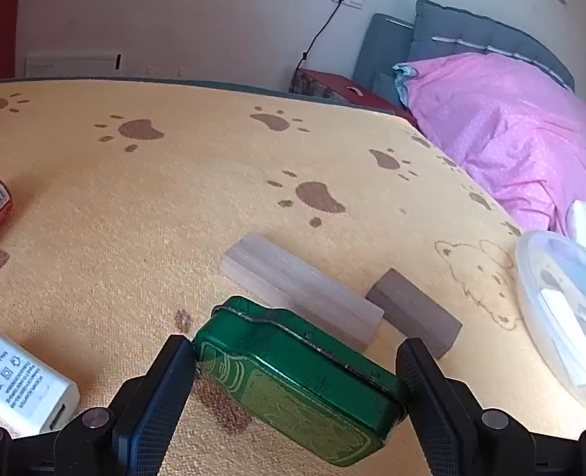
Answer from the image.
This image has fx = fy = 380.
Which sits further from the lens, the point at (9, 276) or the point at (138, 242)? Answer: point at (138, 242)
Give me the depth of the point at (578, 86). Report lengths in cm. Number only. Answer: 253
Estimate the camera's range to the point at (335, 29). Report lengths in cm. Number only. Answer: 160
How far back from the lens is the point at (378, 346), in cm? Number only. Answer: 20
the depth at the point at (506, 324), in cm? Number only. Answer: 25
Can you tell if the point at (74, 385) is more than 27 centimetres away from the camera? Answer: no
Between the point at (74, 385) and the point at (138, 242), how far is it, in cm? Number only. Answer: 10
